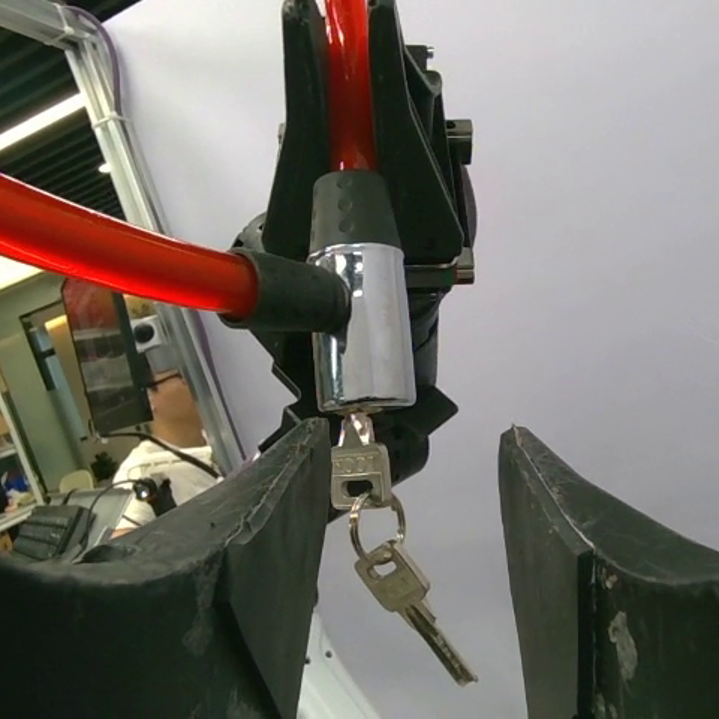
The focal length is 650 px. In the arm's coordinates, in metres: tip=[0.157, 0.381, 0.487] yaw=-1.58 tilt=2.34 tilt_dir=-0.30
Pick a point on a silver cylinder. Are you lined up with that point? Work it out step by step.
Silver cylinder: pixel (364, 366)
Where the gripper would land, going straight down: (414, 434)
Error right in the picture ≈ -0.007 m
Error up in the picture ≈ 0.001 m
Picture right, in the arm's axes = (cos(yaw), sin(yaw)) = (cos(-1.58), sin(-1.58)) = (-0.009, -1.000)
Picture up, in the arm's axes = (-sin(yaw), cos(yaw)) = (1.000, -0.009)
Move = error right × picture right + error up × picture up = -0.007 × (-0.009, -1.000) + 0.001 × (1.000, -0.009) = (0.001, 0.007) m
Target = tip + move = (0.157, 0.381) + (0.001, 0.007) = (0.158, 0.388) m
Length of the move = √(0.001² + 0.007²) = 0.007 m
Lined up (within 0.02 m)? 0.007 < 0.02, so yes
